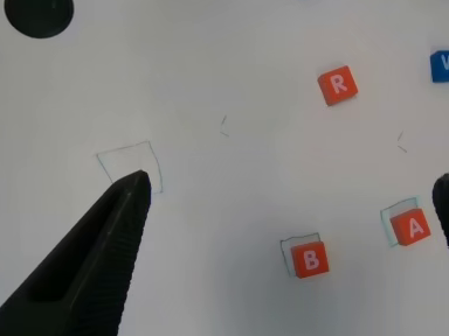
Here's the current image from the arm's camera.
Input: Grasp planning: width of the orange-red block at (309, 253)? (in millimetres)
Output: 33 millimetres
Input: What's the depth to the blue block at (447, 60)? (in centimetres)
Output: 39.1 centimetres
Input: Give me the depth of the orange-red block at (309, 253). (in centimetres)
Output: 35.8 centimetres
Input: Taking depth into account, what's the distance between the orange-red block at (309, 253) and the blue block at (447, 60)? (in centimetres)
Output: 24.9 centimetres
